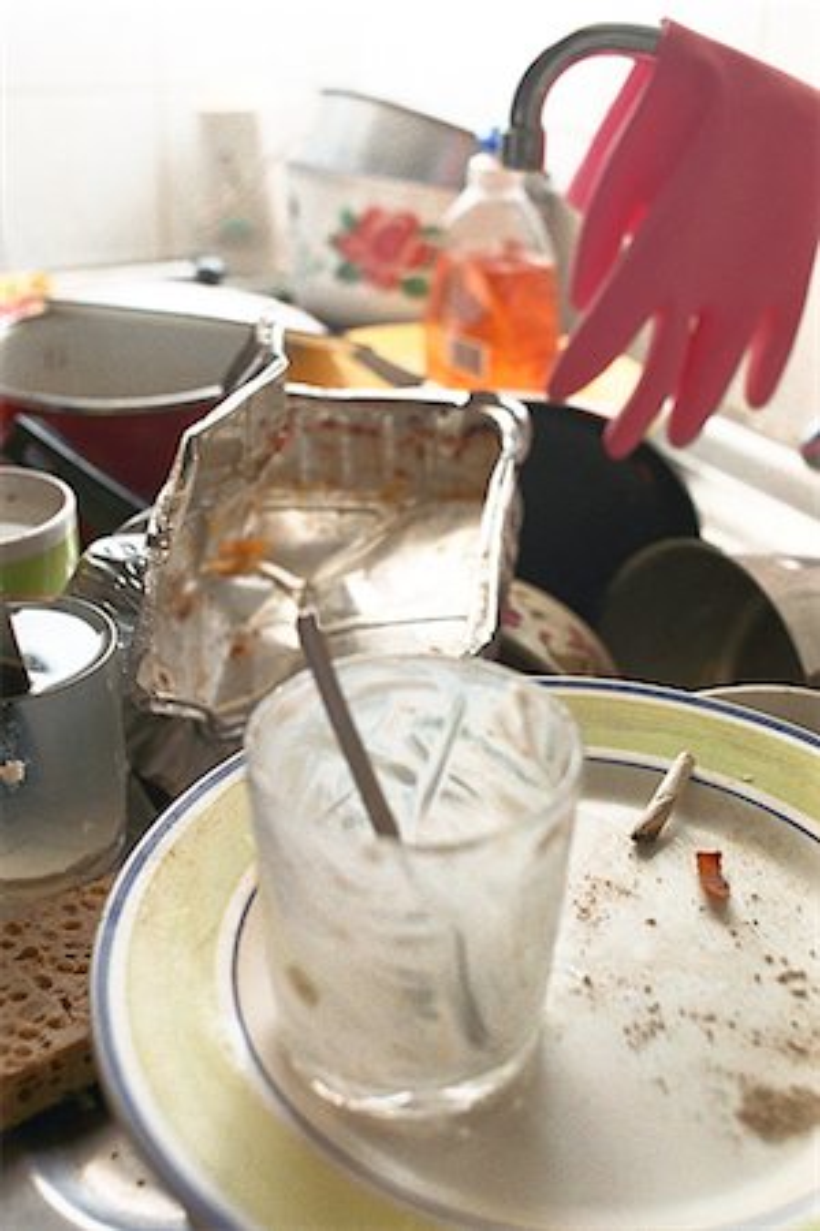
| pixel (x=334, y=406)-the dish soap bottle closer to camera | Pixel (x=334, y=406) |
| the patterned bowl at (x=362, y=244) farther than pixel (x=129, y=419) by | 0.5m |
| lens-to-pixel (x=599, y=838) distance | 1.2m |
| depth at pixel (x=80, y=39) | 2.2m |
